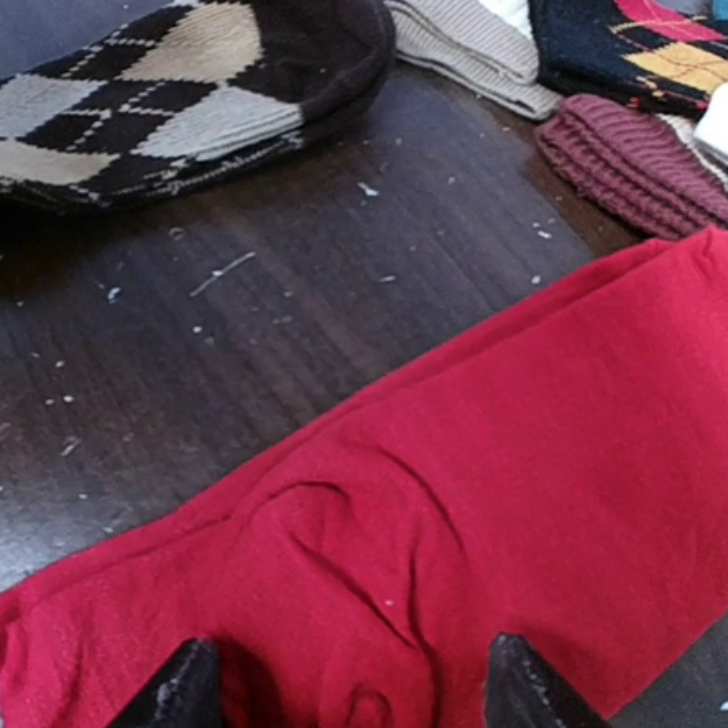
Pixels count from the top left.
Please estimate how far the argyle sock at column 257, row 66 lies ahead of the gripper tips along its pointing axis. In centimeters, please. Approx. 10 centimeters.
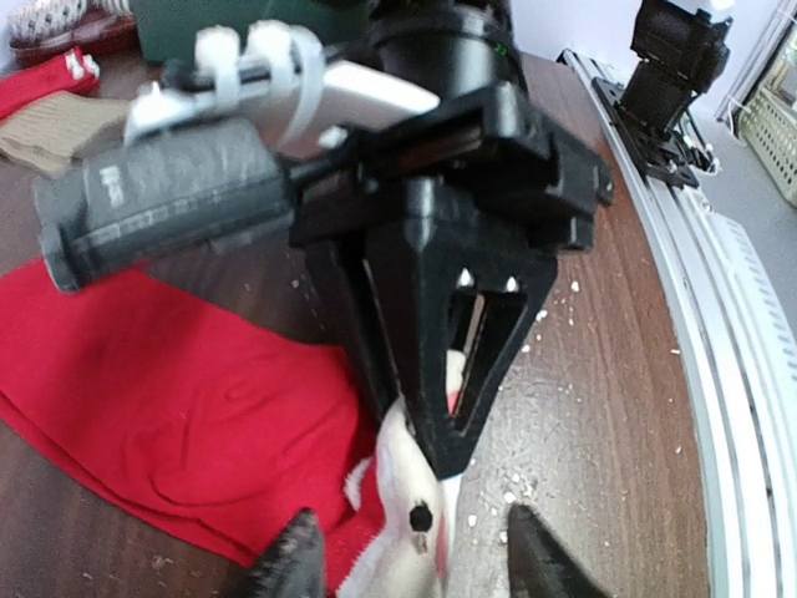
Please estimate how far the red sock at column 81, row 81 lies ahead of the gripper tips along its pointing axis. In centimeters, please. Approx. 24 centimeters.
